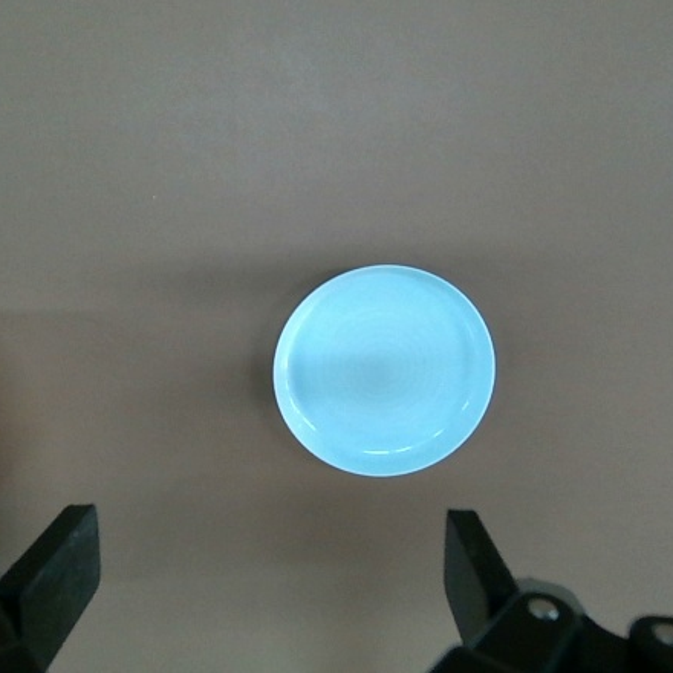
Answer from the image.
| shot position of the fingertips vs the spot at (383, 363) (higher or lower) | lower |
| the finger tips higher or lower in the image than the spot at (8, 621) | higher |
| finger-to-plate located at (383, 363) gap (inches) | 13.7 |
